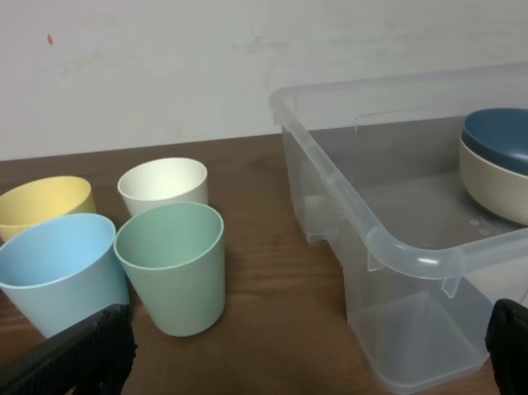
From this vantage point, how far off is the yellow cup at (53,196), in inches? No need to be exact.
13
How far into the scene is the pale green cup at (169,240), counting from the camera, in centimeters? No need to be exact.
31
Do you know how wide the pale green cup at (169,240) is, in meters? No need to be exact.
0.07
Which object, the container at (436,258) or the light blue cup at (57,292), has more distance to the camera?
light blue cup
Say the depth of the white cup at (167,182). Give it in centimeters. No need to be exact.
36
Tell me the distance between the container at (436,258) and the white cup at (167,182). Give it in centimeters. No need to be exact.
28
